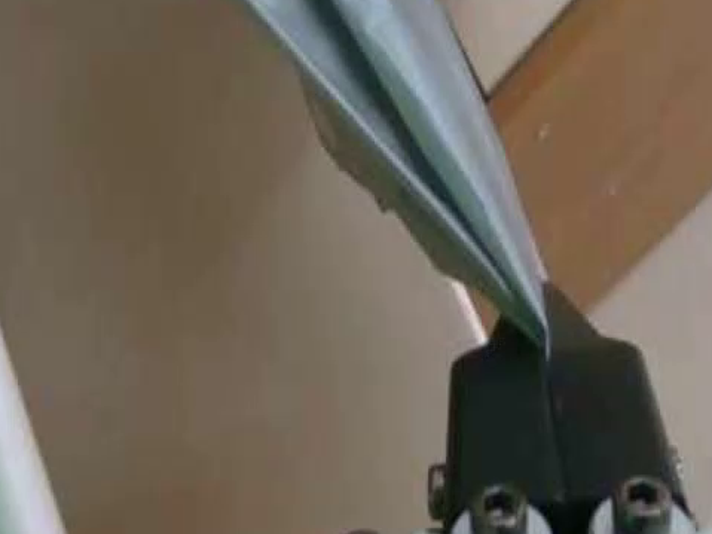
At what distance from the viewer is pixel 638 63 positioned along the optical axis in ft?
1.160

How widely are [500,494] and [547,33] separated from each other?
0.825ft

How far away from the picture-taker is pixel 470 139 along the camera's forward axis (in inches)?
4.40

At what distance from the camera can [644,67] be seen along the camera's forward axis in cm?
36.1

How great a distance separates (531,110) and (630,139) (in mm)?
113

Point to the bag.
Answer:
[363,2]

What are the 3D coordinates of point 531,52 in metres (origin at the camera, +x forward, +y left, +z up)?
(0.317, -0.078, 0.072)

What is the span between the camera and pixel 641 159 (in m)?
0.443

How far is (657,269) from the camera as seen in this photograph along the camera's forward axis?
58.2 centimetres

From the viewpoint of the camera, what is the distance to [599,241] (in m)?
0.509

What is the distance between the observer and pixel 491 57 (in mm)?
323

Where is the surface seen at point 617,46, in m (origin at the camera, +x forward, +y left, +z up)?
(0.332, -0.125, 0.079)

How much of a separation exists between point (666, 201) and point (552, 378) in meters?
0.457

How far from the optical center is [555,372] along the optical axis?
0.111 metres
